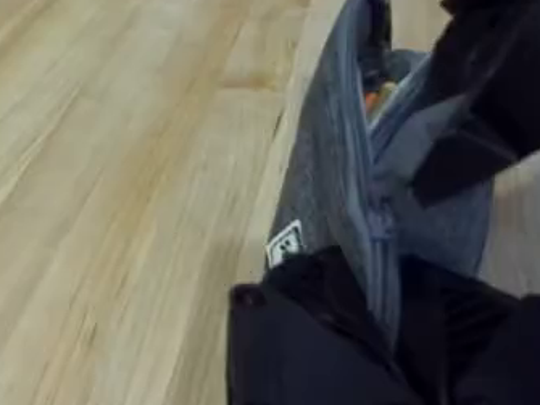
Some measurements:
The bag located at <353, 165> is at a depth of 194 millimetres.
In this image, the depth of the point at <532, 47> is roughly 125 millimetres.
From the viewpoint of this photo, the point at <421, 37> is 439 millimetres away.
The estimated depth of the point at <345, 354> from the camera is 143 millimetres.
